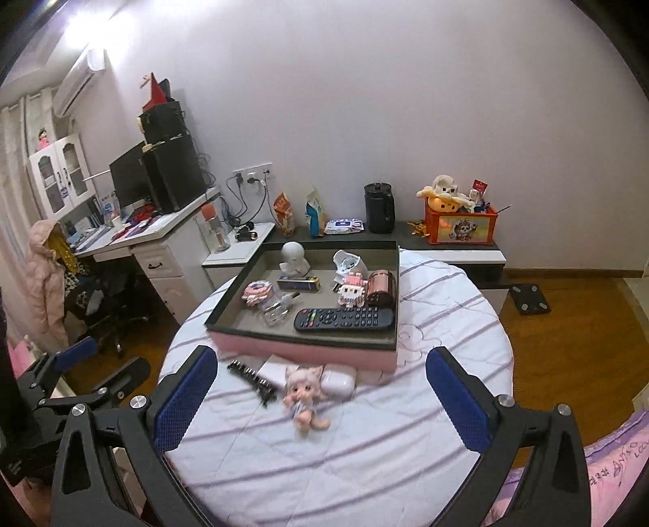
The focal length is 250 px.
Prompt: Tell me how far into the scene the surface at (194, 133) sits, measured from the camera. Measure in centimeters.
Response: Approx. 115.1 centimeters.

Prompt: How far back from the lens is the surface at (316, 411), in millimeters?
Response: Approx. 279 millimeters.

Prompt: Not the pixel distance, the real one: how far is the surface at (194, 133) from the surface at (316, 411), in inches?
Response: Approx. 59.9 inches.

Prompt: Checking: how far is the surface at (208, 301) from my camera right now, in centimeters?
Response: Approx. 49.3 centimeters.

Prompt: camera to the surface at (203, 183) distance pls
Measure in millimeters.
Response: Approx. 1253 millimeters.

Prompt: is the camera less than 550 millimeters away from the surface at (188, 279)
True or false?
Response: False.

